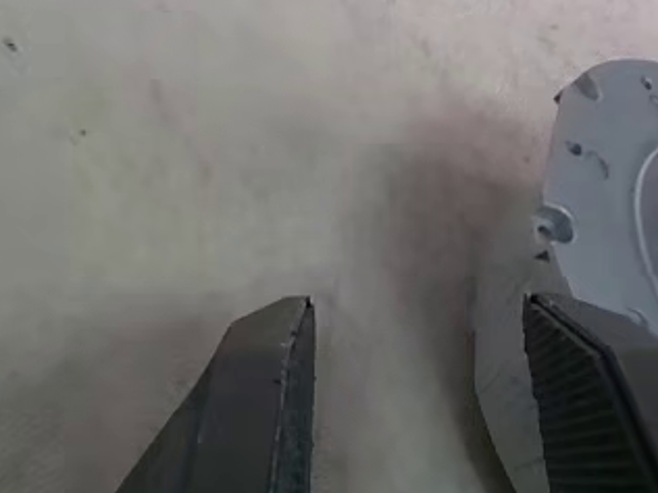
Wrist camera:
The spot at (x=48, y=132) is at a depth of 0.12 metres.
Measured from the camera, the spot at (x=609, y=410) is 0.08 metres away.
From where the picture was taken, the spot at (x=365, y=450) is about 0.11 metres away.
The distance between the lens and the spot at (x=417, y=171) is 0.14 metres.
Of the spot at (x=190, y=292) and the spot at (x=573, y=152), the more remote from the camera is the spot at (x=573, y=152).
